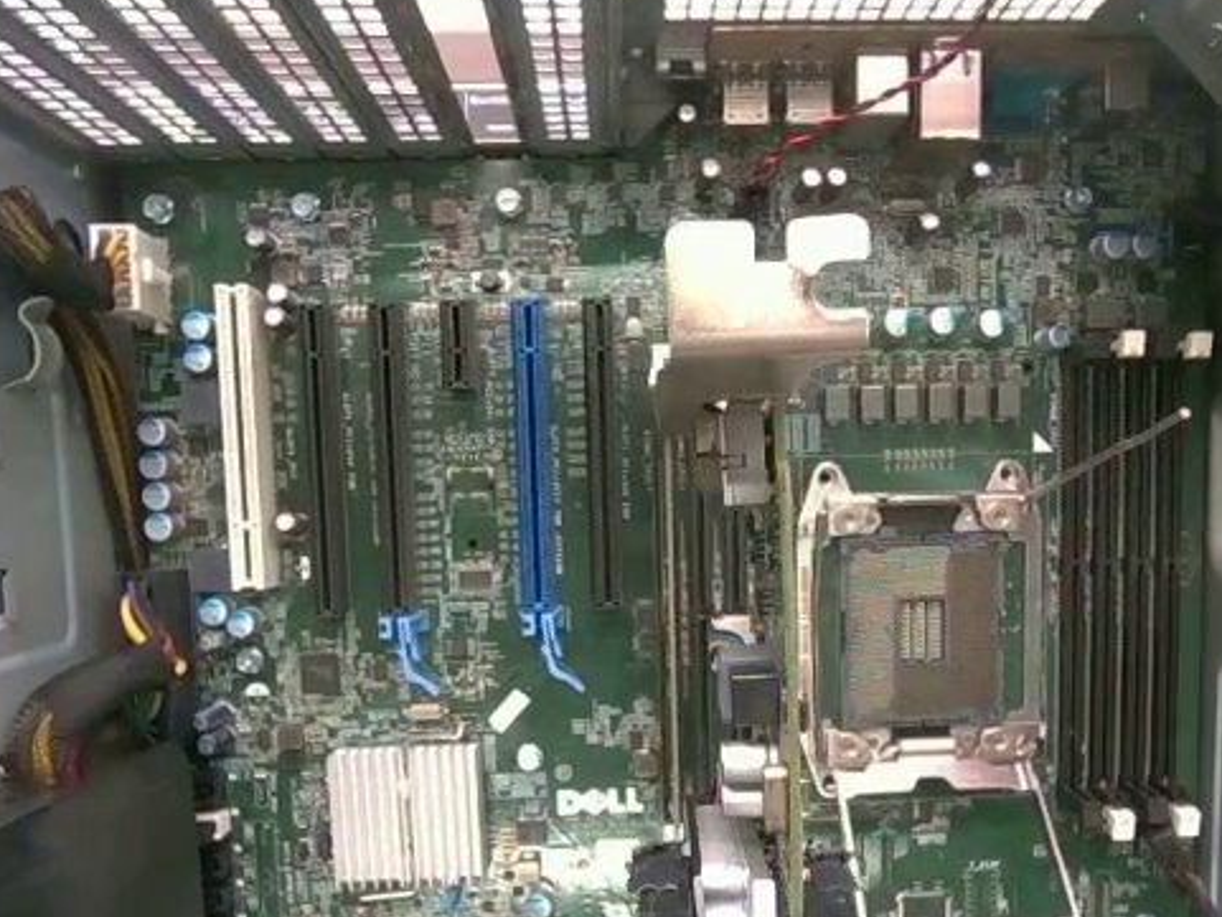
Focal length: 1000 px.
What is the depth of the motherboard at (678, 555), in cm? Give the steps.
Real size ≈ 30.7 cm
Endpoints: (195, 591), (1201, 518)
Size in pixels = √((1201 − 195)² + (591 − 518)²) = 1009 px
Depth = focal length × real size ÷ size in pixels = 1000 × 30.7 ÷ 1009 = 30.4 cm
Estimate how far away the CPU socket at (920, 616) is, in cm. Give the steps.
Real size ≈ 8.6 cm
Endpoints: (918, 495), (923, 779)
Size in pixels = √((923 − 918)² + (779 − 495)²) = 284 px
Depth = focal length × real size ÷ size in pixels = 1000 × 8.6 ÷ 284 = 30.3 cm
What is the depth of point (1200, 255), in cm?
30.4
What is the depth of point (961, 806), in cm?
31.4
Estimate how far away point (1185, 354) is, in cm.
29.0
